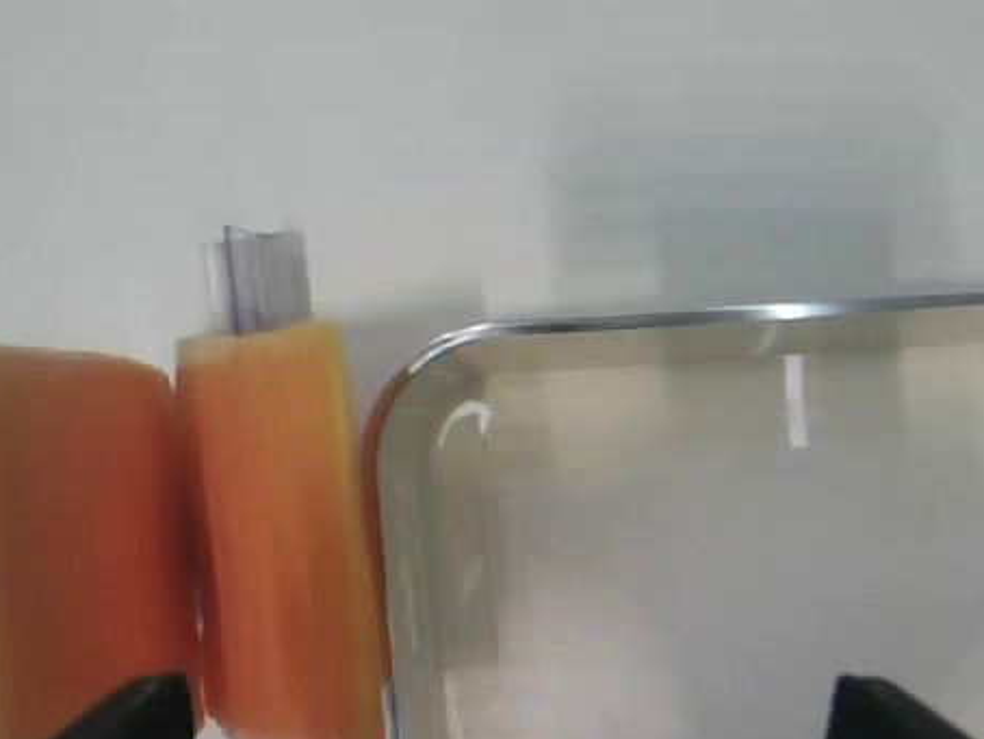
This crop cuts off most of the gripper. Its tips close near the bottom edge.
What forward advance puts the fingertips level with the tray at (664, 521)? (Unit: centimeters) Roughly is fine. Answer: 12 centimeters
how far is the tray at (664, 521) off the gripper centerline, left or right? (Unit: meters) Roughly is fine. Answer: right: 0.04 meters
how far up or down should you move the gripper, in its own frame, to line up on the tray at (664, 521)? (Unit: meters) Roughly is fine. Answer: down: 0.03 meters
